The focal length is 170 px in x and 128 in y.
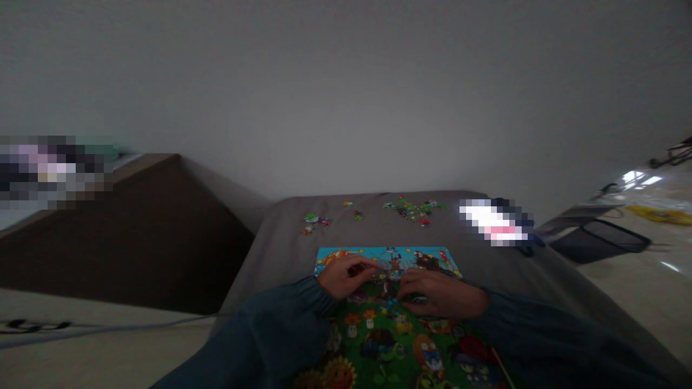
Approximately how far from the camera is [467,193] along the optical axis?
582 millimetres

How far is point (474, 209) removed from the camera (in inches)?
18.94

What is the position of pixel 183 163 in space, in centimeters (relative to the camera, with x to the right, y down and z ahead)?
(-45.6, -11.6, 47.1)

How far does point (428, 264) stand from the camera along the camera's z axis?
0.376 metres

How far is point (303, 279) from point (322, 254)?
0.106 meters

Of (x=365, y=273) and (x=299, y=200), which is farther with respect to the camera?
(x=299, y=200)

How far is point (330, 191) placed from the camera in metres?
0.600

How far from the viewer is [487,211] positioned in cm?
46.7

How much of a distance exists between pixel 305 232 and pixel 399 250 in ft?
0.787

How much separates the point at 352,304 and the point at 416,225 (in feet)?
0.920

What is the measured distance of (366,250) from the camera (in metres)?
0.408

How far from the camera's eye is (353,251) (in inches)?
16.07

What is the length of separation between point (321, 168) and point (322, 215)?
232 mm

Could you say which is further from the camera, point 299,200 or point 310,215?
point 299,200

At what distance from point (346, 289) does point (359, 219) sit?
9.49 inches

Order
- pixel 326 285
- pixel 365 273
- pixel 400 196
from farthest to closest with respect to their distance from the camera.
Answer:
1. pixel 400 196
2. pixel 365 273
3. pixel 326 285

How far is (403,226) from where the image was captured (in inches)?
18.28

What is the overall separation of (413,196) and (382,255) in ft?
0.948

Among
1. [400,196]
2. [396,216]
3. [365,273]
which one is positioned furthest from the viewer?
[400,196]

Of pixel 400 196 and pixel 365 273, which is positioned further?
pixel 400 196

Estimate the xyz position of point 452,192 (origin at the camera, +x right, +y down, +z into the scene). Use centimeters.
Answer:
(34.4, -1.4, 58.8)

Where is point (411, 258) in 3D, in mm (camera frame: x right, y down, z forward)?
(136, 187, 386)

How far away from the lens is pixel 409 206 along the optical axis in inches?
20.81
